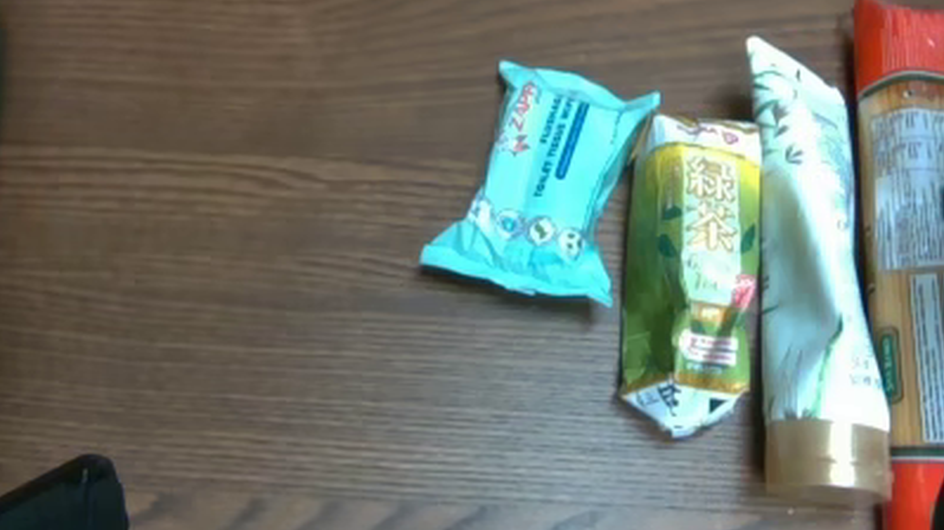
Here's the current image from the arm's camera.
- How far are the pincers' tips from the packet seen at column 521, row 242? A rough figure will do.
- 25 centimeters
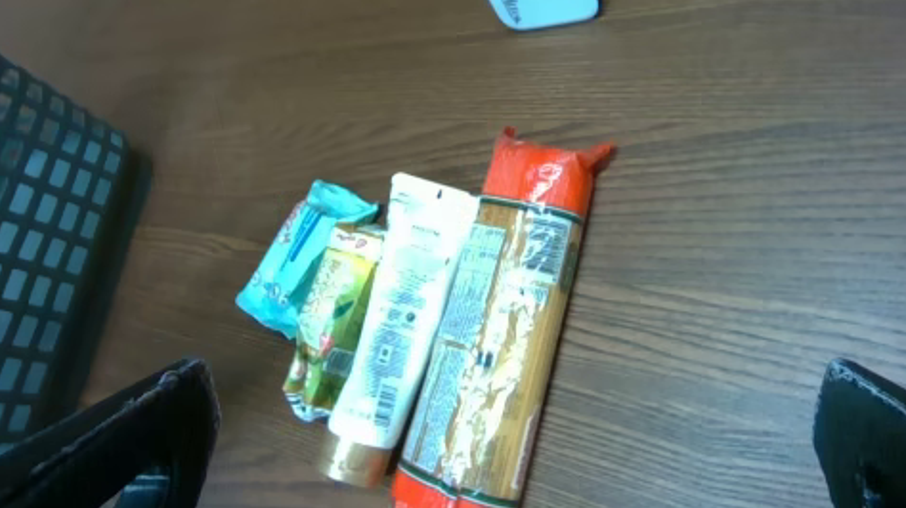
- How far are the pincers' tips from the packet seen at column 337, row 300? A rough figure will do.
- 38 centimeters
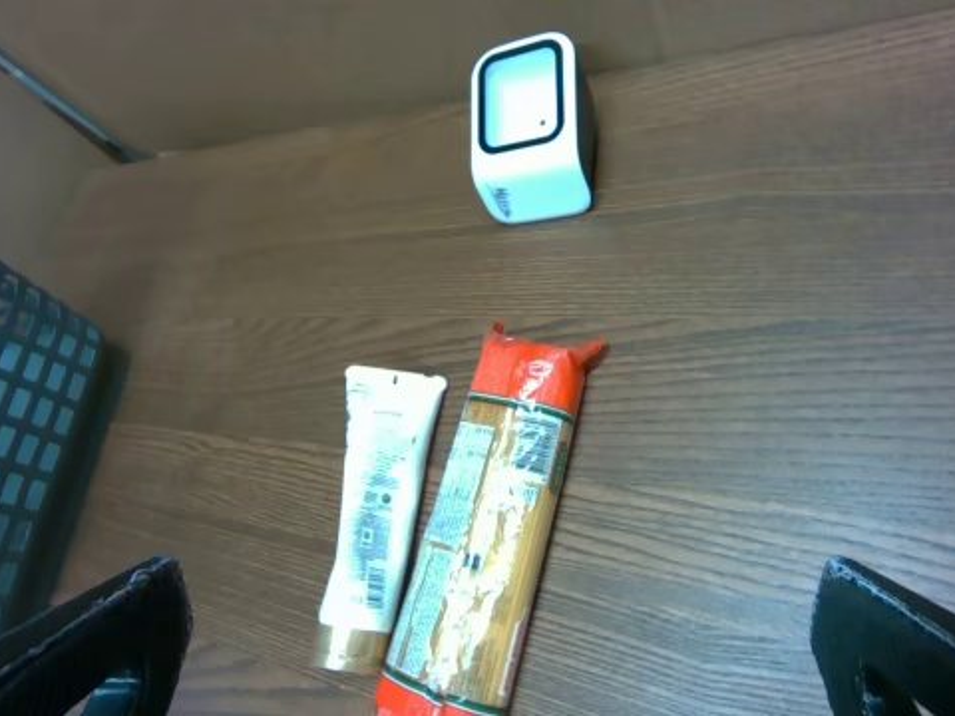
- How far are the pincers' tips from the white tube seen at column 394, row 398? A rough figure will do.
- 38 centimeters
